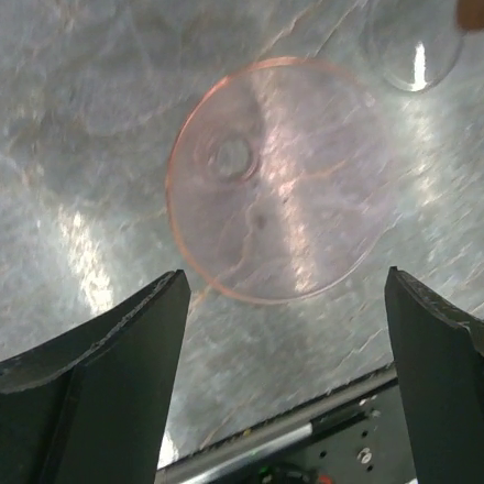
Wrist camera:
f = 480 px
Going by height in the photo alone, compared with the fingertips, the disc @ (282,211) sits higher.
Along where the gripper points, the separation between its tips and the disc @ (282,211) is 13.4 centimetres.
